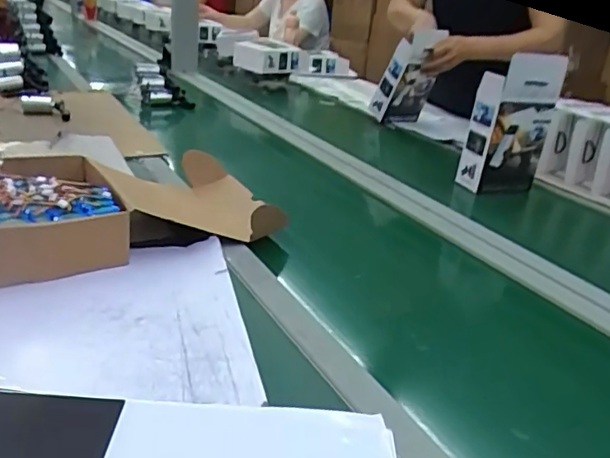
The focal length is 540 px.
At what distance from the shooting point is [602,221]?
1012 millimetres

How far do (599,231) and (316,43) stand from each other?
6.523 feet

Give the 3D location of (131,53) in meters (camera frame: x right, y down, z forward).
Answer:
(-0.831, -0.843, 2.607)

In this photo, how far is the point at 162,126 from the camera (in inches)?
59.47

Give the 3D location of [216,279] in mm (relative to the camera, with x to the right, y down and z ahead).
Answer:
(-101, 58, 619)

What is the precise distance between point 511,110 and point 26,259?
80.1 centimetres

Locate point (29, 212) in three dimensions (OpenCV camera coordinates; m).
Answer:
(-0.291, -0.018, 0.575)

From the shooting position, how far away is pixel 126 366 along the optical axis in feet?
1.556

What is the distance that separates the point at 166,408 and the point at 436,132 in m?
1.313

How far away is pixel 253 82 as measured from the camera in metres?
1.726

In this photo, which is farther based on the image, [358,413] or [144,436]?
[358,413]

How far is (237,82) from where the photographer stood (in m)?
1.781

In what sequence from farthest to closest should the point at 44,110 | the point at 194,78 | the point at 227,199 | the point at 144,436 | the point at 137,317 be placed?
1. the point at 194,78
2. the point at 44,110
3. the point at 227,199
4. the point at 137,317
5. the point at 144,436

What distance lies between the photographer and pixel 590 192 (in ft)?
3.486

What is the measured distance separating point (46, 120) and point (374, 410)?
102.1cm

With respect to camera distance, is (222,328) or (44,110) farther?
(44,110)

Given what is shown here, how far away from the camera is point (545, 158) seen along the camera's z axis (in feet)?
3.796

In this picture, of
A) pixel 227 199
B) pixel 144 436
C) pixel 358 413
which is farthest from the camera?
pixel 227 199

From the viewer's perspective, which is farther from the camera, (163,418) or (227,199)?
(227,199)

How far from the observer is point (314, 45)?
8.804ft

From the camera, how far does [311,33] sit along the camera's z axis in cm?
258.4

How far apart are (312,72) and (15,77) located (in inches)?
41.81

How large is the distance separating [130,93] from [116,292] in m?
1.059
